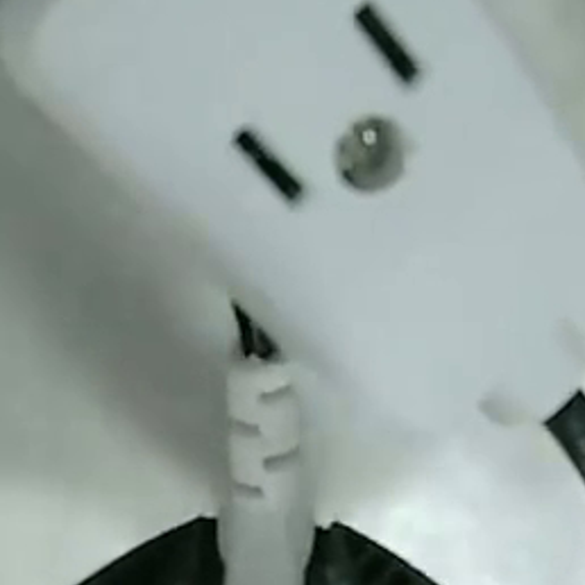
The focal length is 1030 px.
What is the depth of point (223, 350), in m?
0.12
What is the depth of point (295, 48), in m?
0.07
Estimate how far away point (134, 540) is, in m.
0.13
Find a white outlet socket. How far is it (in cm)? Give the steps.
Position in the image: (316, 146)
Edge pixels: (213, 268), (475, 1)
Size in the image = sqrt((475 - 213)^2 + (268 - 1)^2) = 374 px
Actual size: about 2.7 cm
Distance from the camera = focal length * actual size / size in the image = 1030 * 2.7 / 374 = 7.4 cm
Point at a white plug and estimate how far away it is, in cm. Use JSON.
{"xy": [257, 420], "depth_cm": 10.9}
